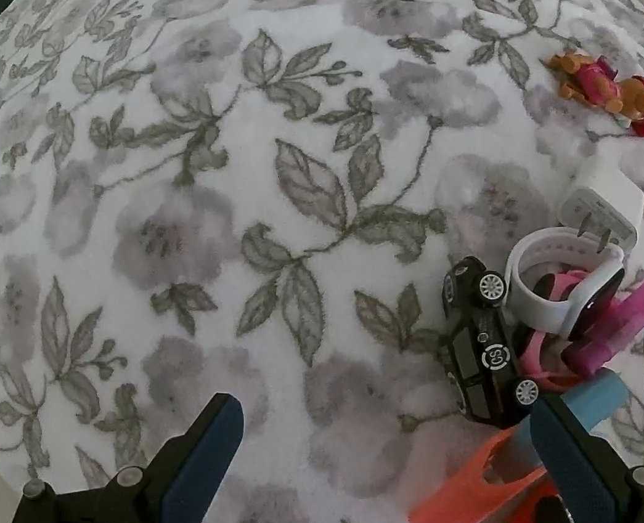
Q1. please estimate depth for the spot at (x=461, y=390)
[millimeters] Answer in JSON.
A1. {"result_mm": 134}

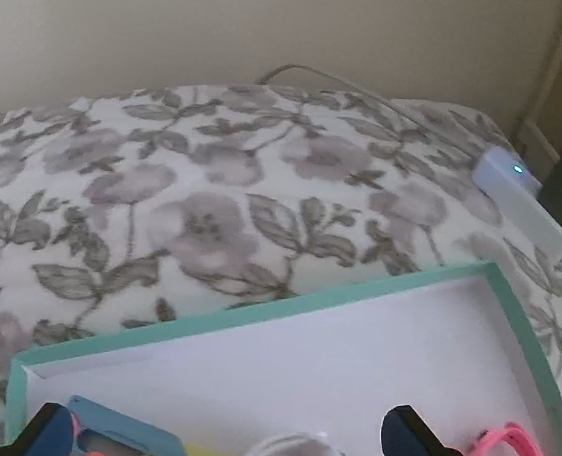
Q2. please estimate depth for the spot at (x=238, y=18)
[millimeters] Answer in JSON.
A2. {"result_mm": 366}

